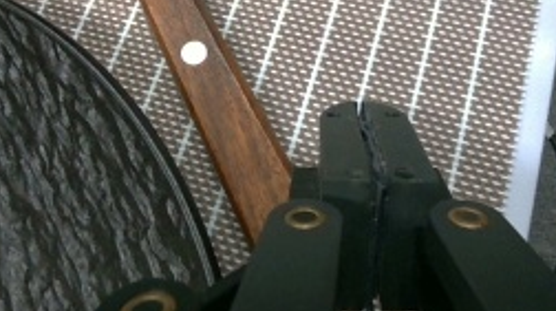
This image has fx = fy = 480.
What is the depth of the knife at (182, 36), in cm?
11.2
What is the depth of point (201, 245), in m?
0.089
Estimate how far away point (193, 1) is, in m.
0.116
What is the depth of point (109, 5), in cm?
12.8
